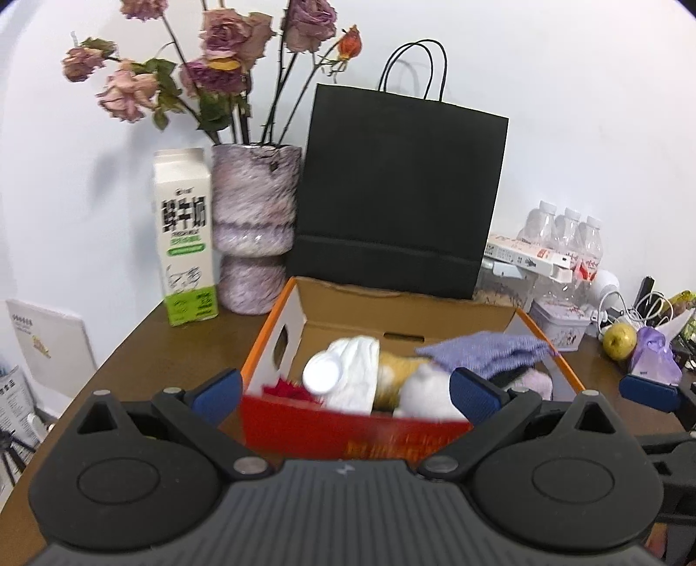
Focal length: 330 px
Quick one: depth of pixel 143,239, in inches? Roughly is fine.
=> Around 21 in
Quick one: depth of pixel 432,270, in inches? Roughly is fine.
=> Around 17 in
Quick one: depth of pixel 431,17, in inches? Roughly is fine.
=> Around 15 in
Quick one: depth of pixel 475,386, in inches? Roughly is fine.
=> Around 4 in
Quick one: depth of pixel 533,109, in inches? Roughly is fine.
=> Around 17 in
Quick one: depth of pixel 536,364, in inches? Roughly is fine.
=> Around 14 in
